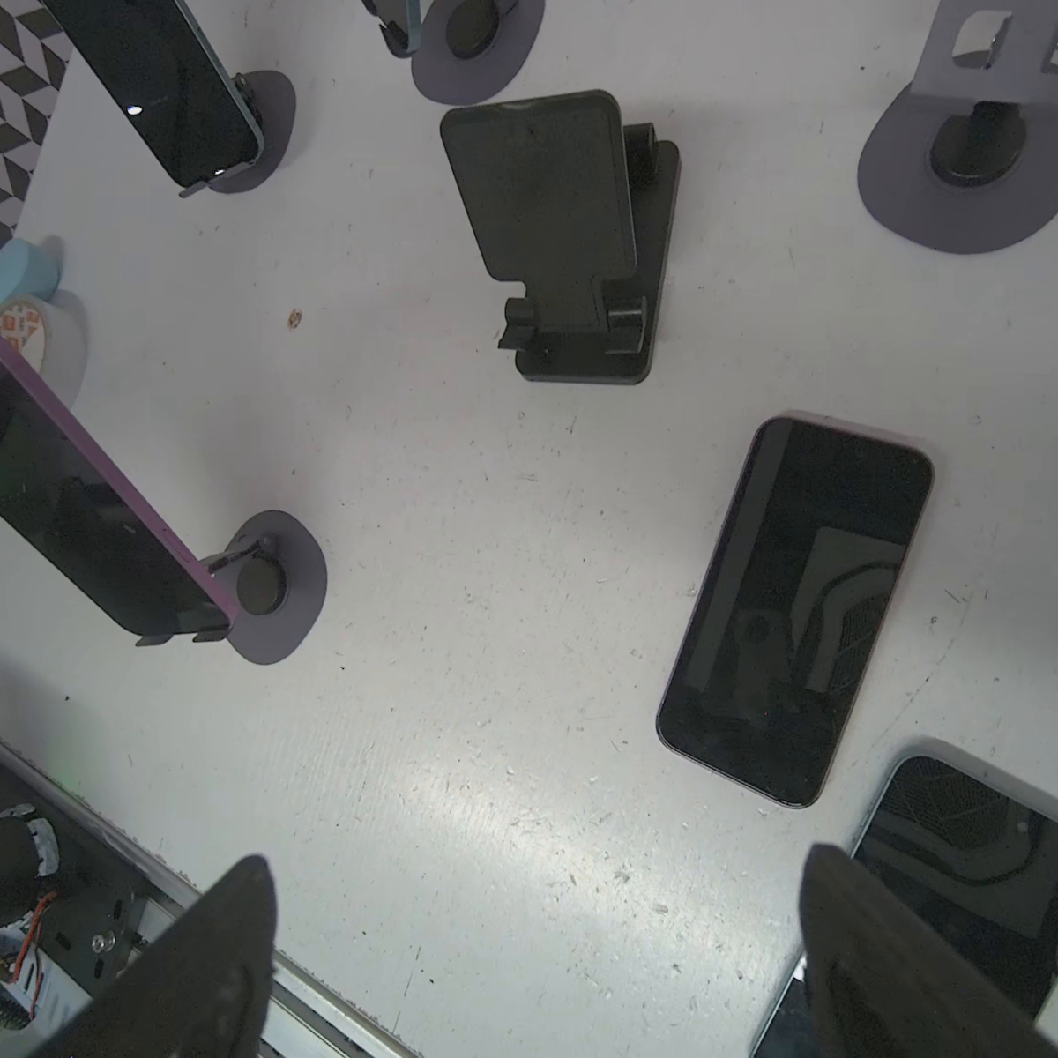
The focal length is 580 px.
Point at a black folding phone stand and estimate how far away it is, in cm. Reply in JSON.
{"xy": [568, 182], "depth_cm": 21.6}
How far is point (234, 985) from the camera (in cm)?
7.8
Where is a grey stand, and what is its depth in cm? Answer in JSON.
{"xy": [979, 214], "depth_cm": 24.8}
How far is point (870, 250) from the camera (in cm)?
26.1
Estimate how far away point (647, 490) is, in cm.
28.2
